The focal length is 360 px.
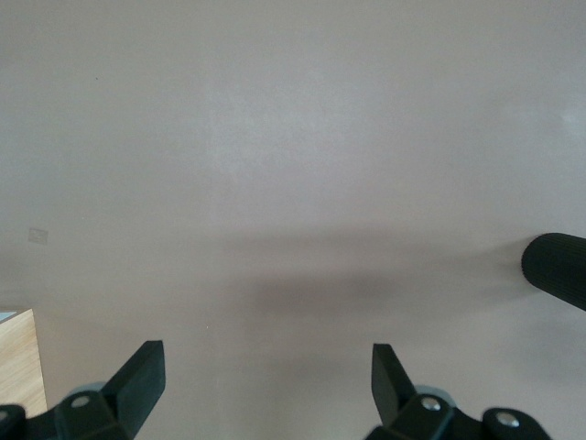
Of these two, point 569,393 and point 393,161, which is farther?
point 569,393

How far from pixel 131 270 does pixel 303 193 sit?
11.89 inches

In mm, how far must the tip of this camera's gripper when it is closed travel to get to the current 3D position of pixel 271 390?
489

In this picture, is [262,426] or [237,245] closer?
[237,245]

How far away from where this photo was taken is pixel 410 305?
1.902 feet

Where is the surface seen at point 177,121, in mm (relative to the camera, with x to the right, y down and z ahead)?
(-179, -152, 536)

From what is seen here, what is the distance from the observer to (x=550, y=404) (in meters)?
0.607

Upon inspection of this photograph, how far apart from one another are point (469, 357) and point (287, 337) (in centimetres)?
30.8

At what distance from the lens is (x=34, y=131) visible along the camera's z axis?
535 millimetres

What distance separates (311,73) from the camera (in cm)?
52.8

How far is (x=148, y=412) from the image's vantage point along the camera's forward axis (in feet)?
0.438

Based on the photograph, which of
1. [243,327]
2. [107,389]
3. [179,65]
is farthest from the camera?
[243,327]

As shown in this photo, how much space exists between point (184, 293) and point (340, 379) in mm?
296

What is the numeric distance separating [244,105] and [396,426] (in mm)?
506

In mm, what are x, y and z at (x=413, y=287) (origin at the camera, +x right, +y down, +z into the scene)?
(192, 107, 576)

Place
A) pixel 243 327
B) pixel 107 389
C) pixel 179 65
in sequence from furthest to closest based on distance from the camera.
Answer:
pixel 243 327, pixel 179 65, pixel 107 389

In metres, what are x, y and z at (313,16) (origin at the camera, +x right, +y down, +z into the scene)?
(0.027, -0.301, 0.518)

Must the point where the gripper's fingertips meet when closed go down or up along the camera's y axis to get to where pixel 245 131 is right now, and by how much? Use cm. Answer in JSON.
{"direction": "up", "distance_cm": 19.6}

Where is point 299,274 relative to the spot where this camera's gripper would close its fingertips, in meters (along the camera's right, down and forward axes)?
(0.018, 0.025, 0.406)

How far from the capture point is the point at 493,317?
1.918 ft

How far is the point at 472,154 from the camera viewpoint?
0.548 m

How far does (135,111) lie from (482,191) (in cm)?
55.2

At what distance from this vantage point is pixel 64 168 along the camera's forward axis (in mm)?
543

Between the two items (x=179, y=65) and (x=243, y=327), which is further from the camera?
(x=243, y=327)

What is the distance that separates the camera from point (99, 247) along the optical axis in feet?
1.839

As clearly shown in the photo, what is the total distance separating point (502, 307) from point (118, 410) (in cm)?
62.1

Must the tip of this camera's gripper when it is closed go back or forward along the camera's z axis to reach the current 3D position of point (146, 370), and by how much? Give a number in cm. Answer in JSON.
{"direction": "back", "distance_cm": 3.2}
